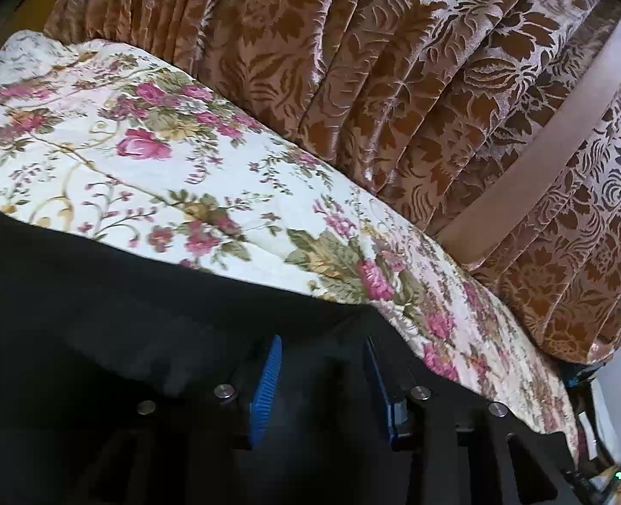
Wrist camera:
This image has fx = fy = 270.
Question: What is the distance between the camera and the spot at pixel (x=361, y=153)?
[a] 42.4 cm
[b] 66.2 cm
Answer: [a] 42.4 cm

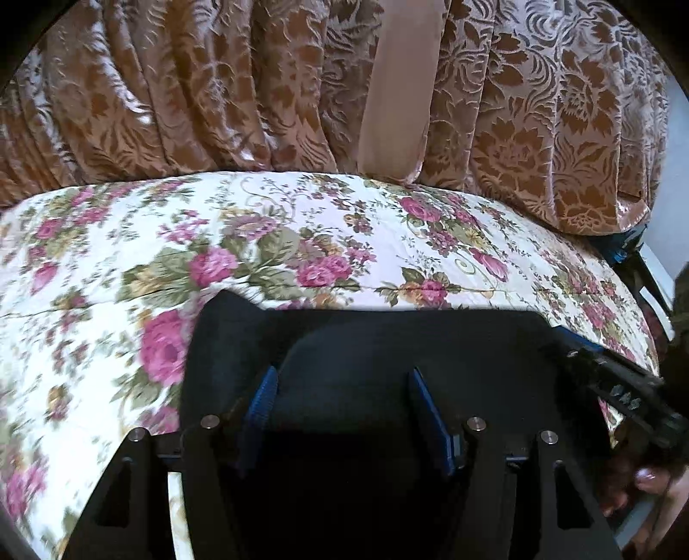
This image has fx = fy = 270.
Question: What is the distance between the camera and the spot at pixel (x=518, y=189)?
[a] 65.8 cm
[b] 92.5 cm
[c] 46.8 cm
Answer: [c] 46.8 cm

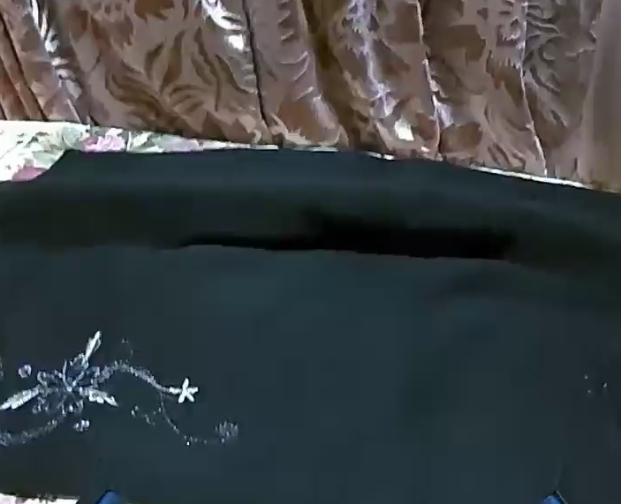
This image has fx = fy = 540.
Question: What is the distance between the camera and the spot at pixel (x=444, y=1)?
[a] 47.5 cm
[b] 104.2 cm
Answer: [a] 47.5 cm

